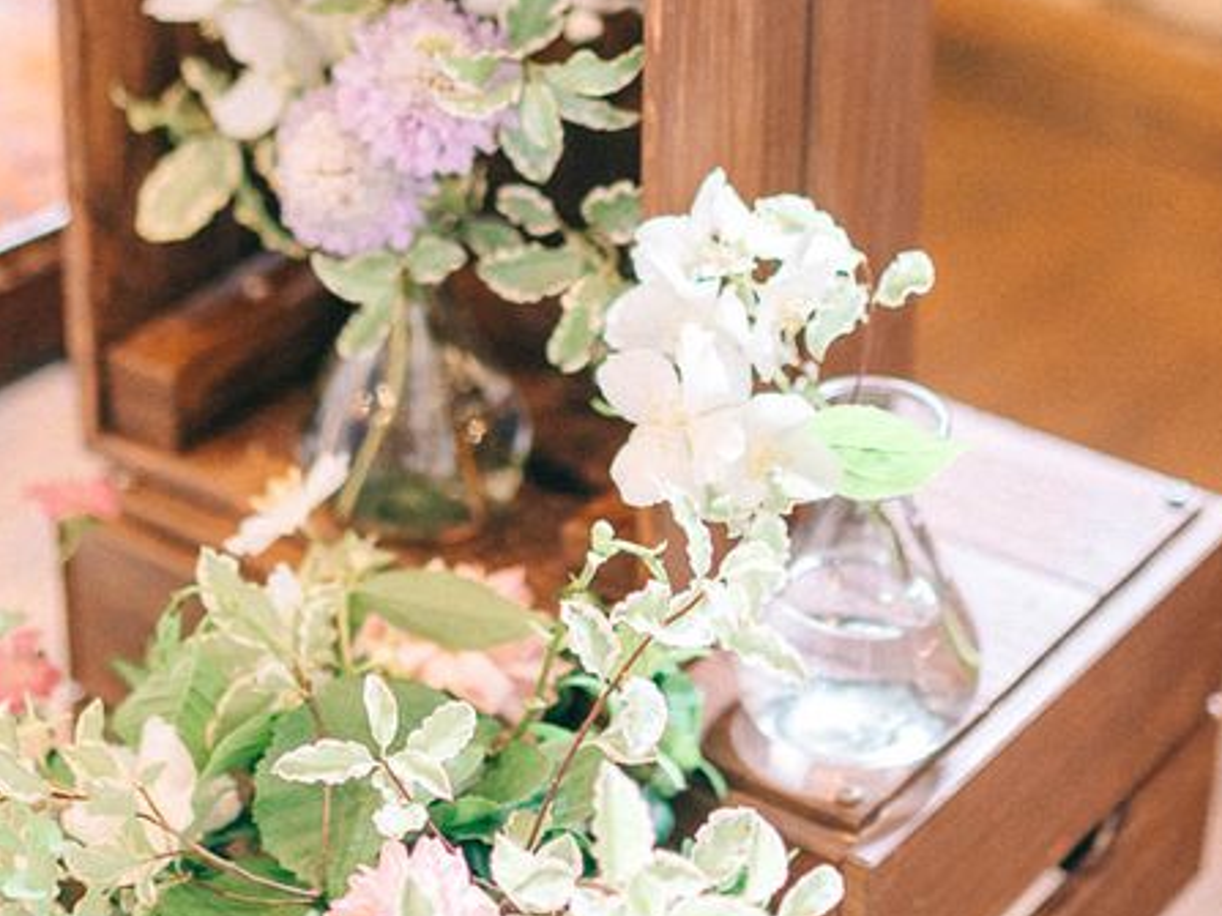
nearer the camera? the white flower cluster at pixel <736, 354> or the glass bottle with flower at pixel <392, 168>
Answer in a sentence.

Between the white flower cluster at pixel <736, 354> and the glass bottle with flower at pixel <392, 168>, the lens is nearest to the white flower cluster.

What distance is the glass vase at pixel <865, 632> from the camera at? In m, please. Answer in a sentence.

Looking through the camera, the glass vase at pixel <865, 632> is about 1.51 m away.

Give me the range from the camera to the point at <192, 127>. In m, please. Answer in a sentence.

Measured from the camera, the point at <192, 127> is 1.65 m away.

Does the point at <258, 113> lie beyond 0.9 m of the camera? True or false?

true

